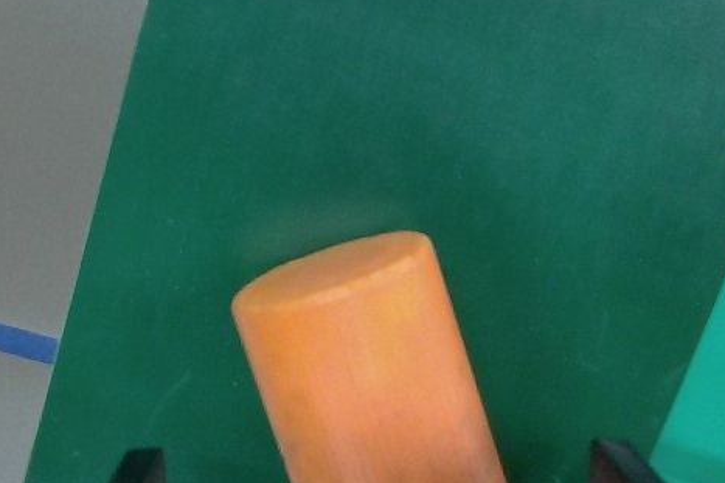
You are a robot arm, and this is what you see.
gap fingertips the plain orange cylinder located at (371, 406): 0.021 m
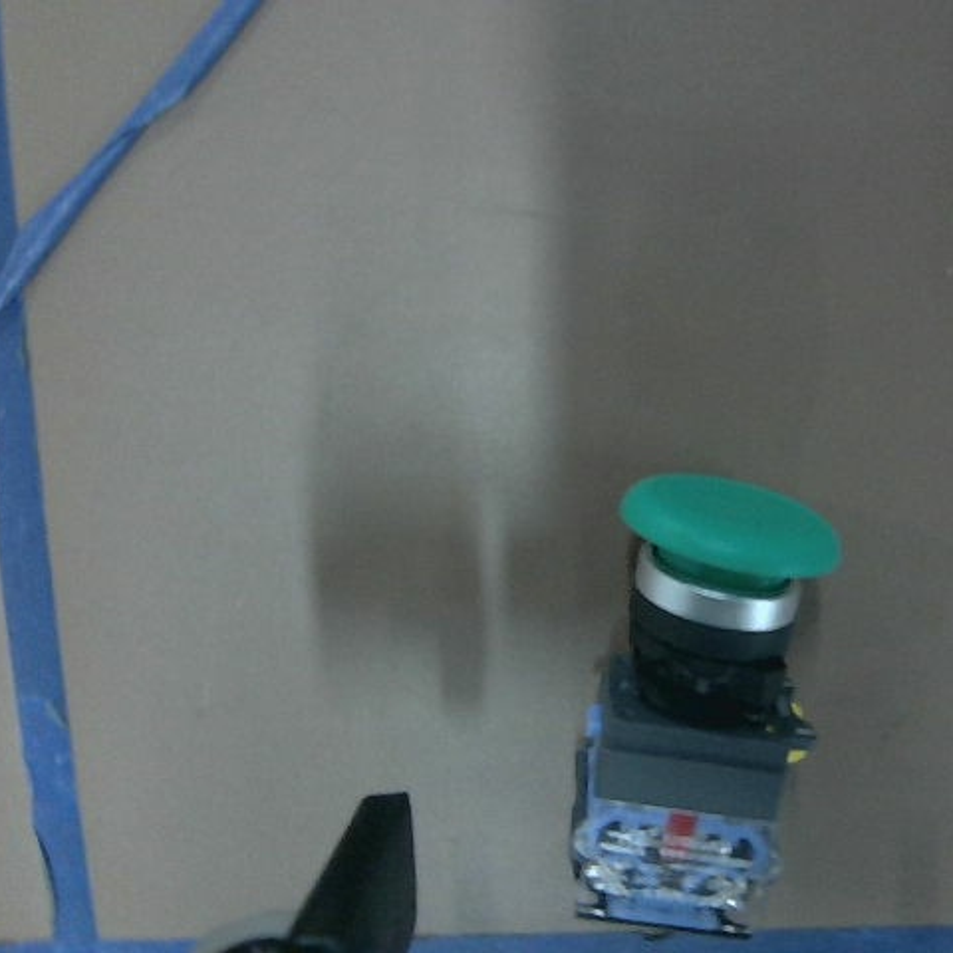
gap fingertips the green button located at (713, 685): 0.022 m
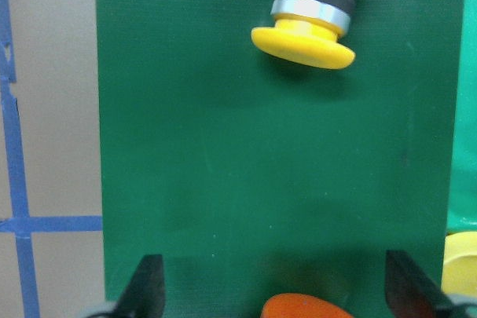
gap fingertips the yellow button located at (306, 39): 0.095 m
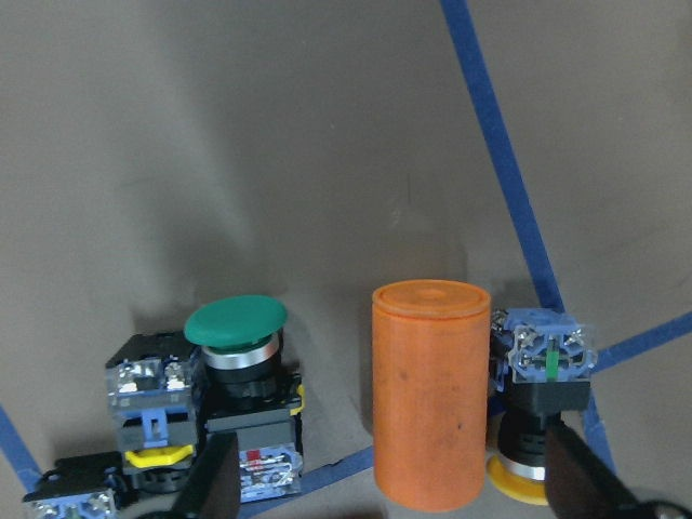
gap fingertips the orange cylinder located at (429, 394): 0.035 m
